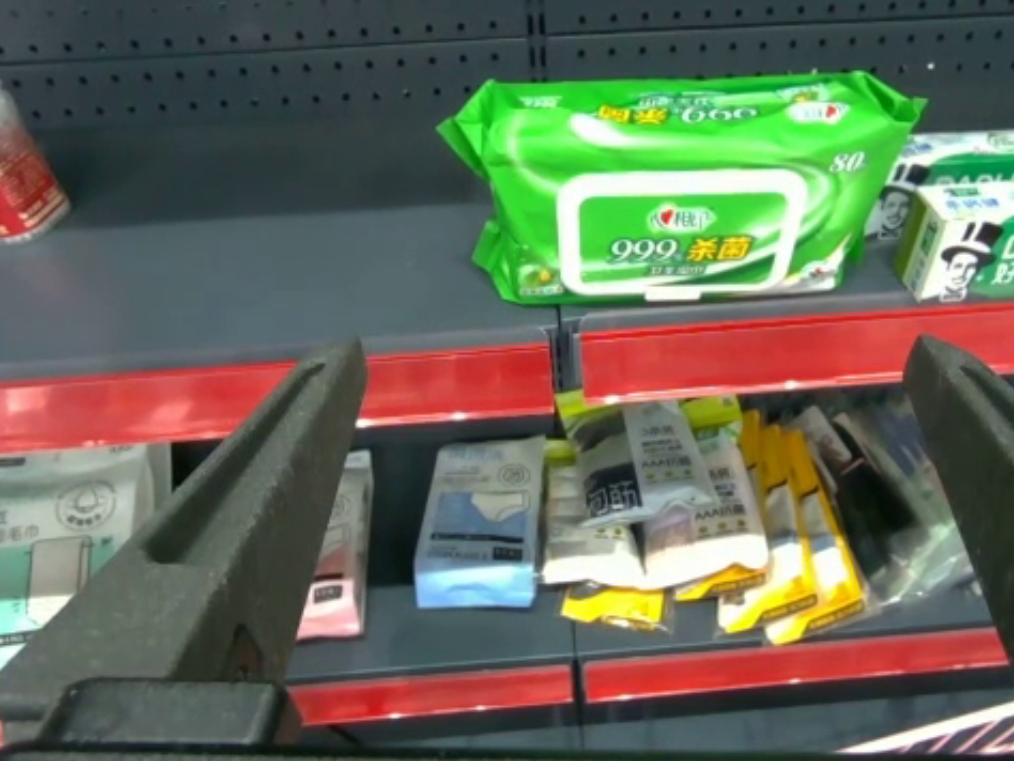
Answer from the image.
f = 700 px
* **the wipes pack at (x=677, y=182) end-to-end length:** 154 mm
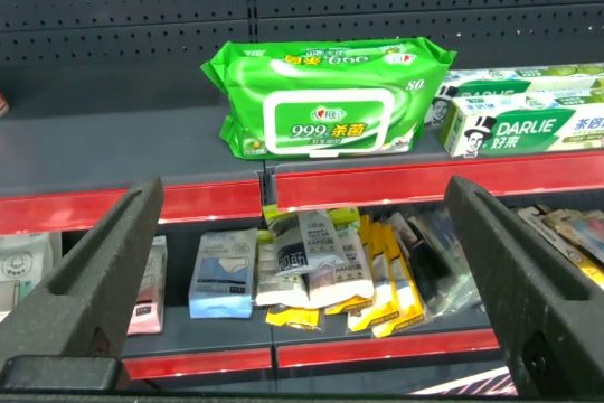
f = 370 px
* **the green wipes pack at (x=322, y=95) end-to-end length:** 154 mm
